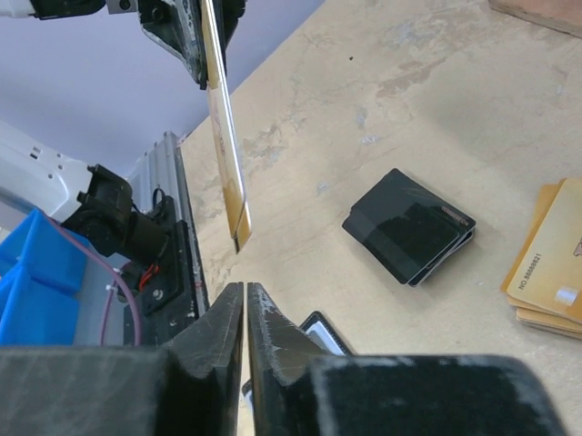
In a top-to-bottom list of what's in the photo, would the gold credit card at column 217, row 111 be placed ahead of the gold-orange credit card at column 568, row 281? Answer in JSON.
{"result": "yes"}
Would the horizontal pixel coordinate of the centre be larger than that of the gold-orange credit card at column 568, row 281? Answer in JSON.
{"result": "no"}
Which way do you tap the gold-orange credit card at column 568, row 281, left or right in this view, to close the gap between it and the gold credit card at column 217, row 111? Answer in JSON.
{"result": "left"}
